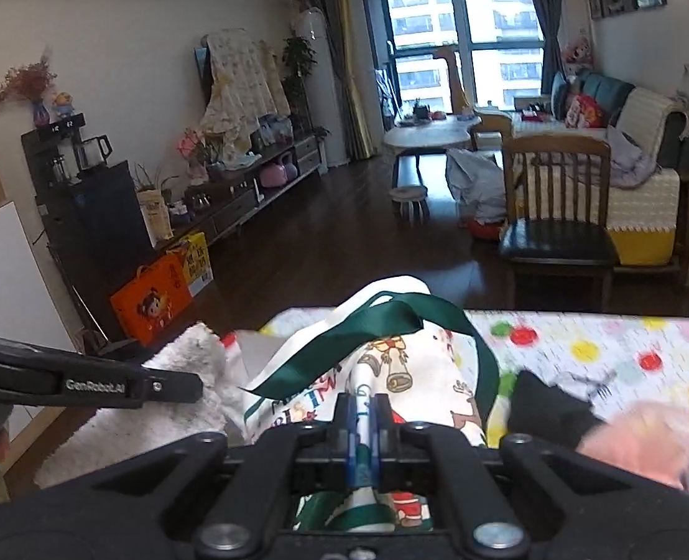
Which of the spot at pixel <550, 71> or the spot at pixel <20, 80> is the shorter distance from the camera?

the spot at pixel <20, 80>

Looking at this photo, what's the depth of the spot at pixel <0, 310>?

1.54 metres

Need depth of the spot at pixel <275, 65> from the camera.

3.94 metres

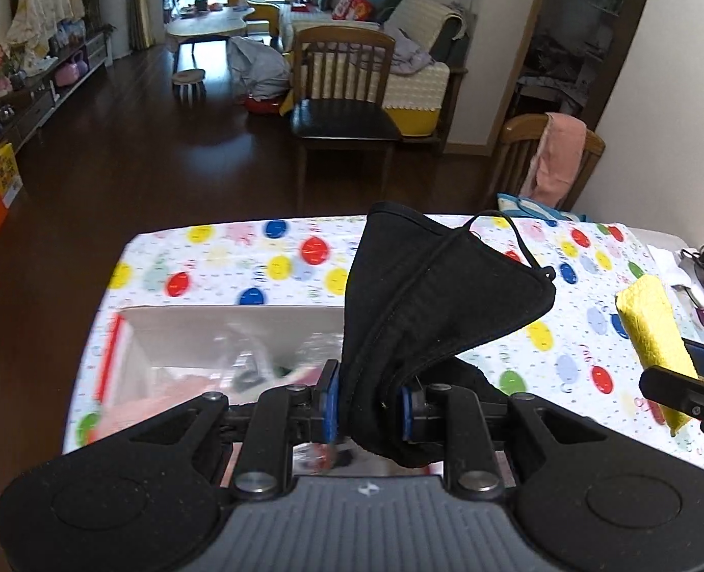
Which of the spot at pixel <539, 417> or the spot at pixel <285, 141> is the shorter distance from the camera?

the spot at pixel <539, 417>

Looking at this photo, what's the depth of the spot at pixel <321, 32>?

1.34 metres

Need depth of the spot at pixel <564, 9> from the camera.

2.51 metres

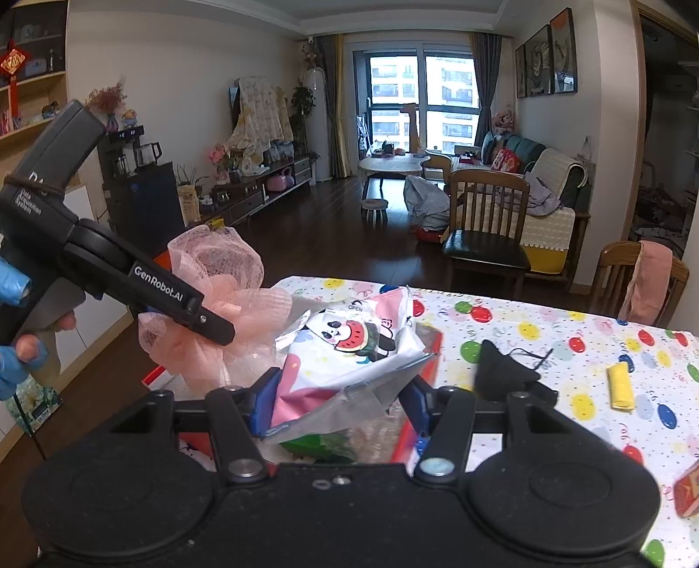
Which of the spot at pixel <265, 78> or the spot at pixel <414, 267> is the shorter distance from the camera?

the spot at pixel <414, 267>

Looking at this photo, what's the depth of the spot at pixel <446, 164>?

3.90 metres

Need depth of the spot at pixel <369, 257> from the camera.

2.38 metres

